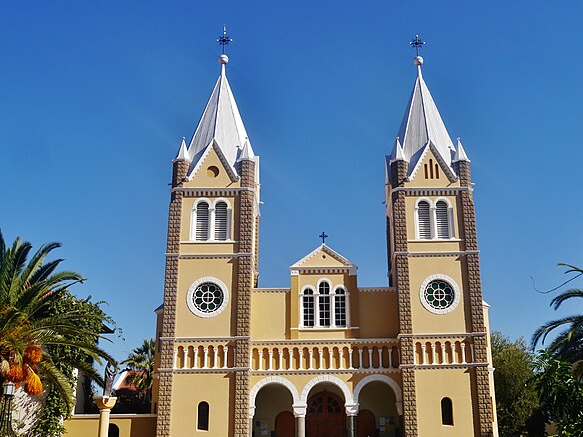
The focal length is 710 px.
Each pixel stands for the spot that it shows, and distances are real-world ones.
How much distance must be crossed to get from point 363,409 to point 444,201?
11802 mm

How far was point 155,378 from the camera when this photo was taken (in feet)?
119

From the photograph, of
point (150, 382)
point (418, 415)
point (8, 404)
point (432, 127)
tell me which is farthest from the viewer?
point (150, 382)

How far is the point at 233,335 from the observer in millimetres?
35680

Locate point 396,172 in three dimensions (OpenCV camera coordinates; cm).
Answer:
(571, -250, 3876)

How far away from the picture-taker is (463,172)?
126 ft

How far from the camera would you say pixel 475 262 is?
36374mm

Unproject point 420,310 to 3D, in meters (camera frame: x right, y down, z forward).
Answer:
(6.54, 4.67, 35.88)

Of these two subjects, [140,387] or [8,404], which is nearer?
[8,404]

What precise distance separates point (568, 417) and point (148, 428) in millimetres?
30488

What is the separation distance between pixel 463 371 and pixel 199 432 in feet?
43.3

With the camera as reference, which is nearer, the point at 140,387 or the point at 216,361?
the point at 216,361

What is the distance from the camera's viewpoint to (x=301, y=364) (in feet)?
117

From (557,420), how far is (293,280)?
29694 mm

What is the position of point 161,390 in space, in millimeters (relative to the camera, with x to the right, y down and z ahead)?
(-6296, 8340, 34634)

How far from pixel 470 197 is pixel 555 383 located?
3123 centimetres

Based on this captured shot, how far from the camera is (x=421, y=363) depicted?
34.9 m

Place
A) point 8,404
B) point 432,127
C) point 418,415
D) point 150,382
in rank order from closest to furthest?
point 8,404 < point 418,415 < point 432,127 < point 150,382

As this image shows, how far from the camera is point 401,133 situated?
41.9 metres

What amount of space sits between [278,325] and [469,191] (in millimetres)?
12414

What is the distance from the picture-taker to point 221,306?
36380 millimetres

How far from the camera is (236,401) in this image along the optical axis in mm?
34345
